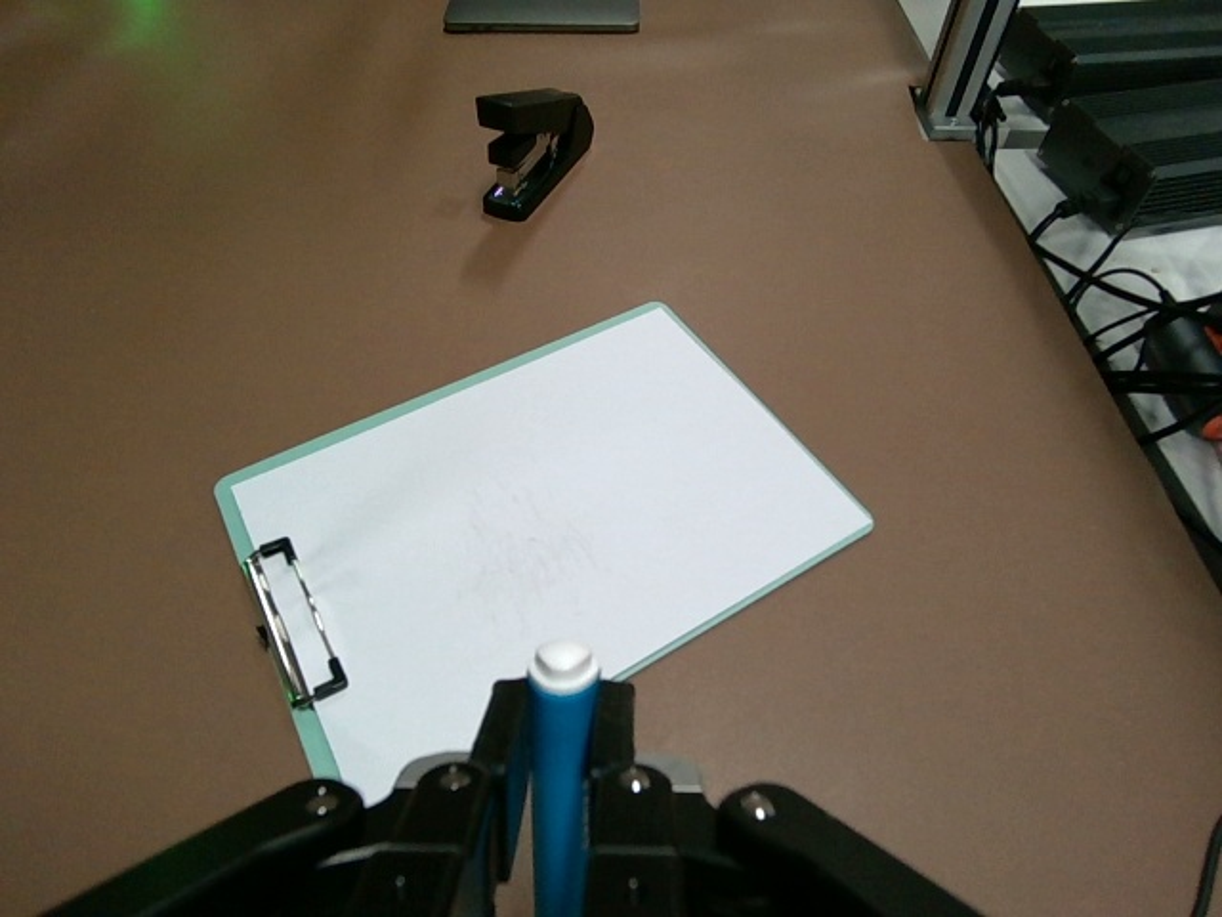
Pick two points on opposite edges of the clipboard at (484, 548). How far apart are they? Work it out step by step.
Physical size ≈ 30.6 cm
Edge pixels: (273, 652), (767, 410)
Size in the image = √((767 - 273)² + (652 - 410)²) = 550 px
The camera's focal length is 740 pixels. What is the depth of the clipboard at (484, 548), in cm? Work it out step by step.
Distance from the camera = focal length × physical size / size in the image = 740 × 30.6 / 550 = 41.2 cm
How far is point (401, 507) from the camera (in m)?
0.412
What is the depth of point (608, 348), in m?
0.493
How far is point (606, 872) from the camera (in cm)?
9.1
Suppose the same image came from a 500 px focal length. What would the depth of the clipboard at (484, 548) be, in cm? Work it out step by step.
Distance from the camera = focal length × physical size / size in the image = 500 × 30.6 / 550 = 27.8 cm
